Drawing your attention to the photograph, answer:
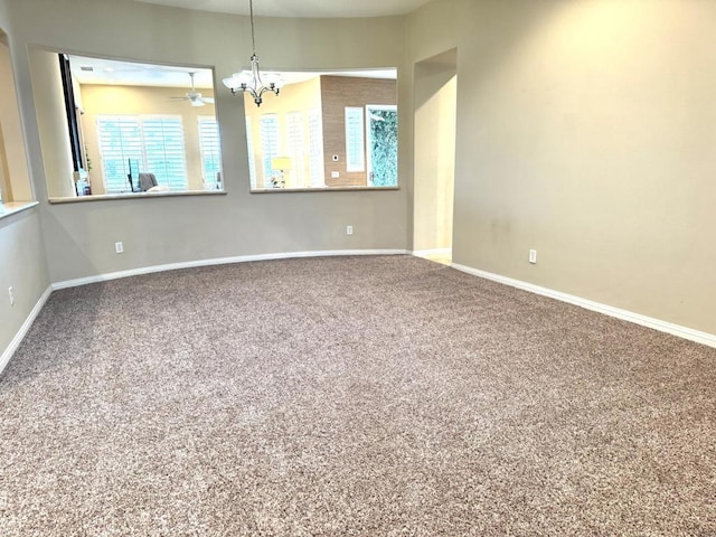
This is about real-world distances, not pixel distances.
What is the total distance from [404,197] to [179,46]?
3185 mm

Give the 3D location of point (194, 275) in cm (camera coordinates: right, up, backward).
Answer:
(-184, -8, -517)

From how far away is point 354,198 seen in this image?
6.12 m

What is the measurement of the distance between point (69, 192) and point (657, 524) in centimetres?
647

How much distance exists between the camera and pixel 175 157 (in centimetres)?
1004

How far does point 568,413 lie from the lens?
7.21ft

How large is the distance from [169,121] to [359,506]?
10.0 meters

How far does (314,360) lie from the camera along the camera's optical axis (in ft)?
9.36

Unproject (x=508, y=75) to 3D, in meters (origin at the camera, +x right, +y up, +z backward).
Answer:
(1.41, 1.80, -4.32)

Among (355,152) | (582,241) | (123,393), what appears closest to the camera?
(123,393)

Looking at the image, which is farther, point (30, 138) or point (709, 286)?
point (30, 138)

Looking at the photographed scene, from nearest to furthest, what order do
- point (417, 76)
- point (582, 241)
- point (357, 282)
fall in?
point (582, 241), point (357, 282), point (417, 76)

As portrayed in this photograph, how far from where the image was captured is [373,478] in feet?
5.77

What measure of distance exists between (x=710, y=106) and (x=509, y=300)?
1954 millimetres

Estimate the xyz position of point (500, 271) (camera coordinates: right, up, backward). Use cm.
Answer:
(146, -3, -471)

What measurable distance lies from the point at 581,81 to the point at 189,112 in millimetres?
8582

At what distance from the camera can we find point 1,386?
8.48ft

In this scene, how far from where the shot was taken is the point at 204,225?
564cm

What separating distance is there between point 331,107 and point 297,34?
3.31m

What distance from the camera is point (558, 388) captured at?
2.44 meters

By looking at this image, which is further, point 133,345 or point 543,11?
point 543,11

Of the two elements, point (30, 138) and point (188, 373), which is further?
point (30, 138)

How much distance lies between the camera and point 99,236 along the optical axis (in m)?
4.93
